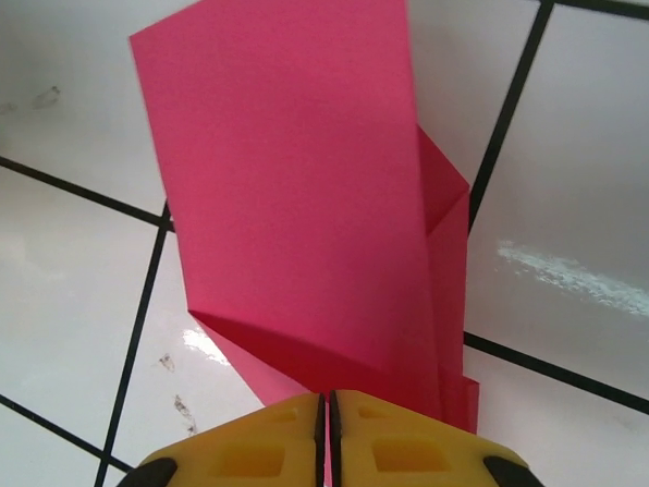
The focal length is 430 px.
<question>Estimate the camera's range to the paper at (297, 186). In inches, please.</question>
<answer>4.7 in</answer>
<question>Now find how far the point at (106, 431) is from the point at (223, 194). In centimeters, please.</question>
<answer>11.4 cm</answer>
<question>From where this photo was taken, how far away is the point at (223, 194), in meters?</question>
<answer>0.135 m</answer>
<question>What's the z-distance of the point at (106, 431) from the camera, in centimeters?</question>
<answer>17.0 cm</answer>
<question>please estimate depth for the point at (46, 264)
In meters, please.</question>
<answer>0.173 m</answer>
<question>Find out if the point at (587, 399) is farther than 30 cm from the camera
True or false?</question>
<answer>false</answer>
